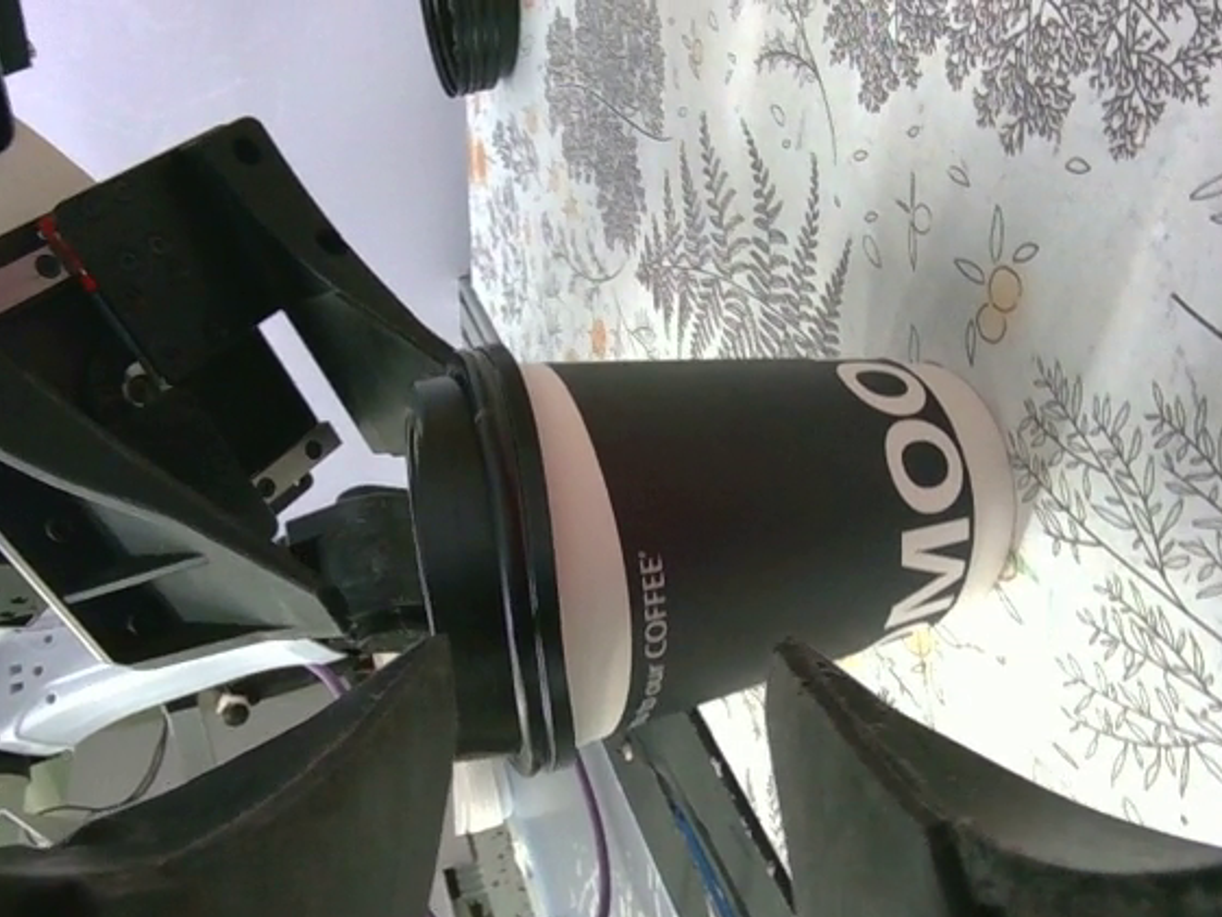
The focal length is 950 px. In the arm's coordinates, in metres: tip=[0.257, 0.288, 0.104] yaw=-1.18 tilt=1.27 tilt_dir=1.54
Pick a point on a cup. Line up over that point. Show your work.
Cup: at (728, 545)
Spot straight below the gripper: (1114, 549)
Error right in the image ≈ -0.016 m
Error up in the image ≈ 0.006 m
Image right, in the arm's axes = (cos(yaw), sin(yaw)) = (cos(-1.18), sin(-1.18)) = (0.381, -0.925)
Image up, in the arm's axes = (-sin(yaw), cos(yaw)) = (0.925, 0.381)
Move = error right * image right + error up * image up = -0.016 * (0.381, -0.925) + 0.006 * (0.925, 0.381) = (-0.001, 0.017) m
Goal = tip + move = (0.257, 0.288) + (-0.001, 0.017) = (0.256, 0.305) m
Length of the move = sqrt((-0.001)^2 + 0.017^2) = 0.017 m
Lined up before the move (within 0.02 m)? 0.017 < 0.02, so yes
